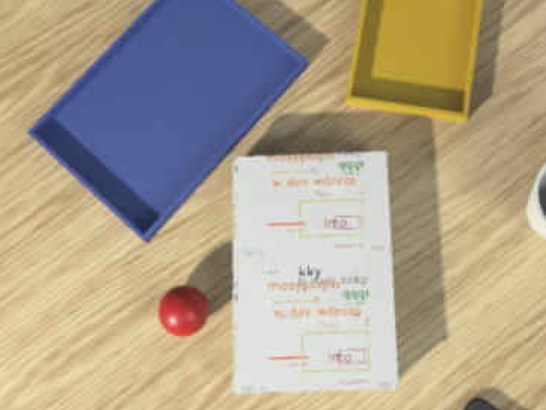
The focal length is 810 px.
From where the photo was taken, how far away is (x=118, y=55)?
719mm

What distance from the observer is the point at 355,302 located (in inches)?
25.14

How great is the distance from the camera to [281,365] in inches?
25.10

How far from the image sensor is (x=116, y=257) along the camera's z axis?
0.695 metres

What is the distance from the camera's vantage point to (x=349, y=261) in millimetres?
644

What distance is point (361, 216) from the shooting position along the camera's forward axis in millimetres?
648

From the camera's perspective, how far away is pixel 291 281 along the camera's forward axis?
0.646 m

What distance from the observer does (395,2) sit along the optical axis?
69.9 centimetres
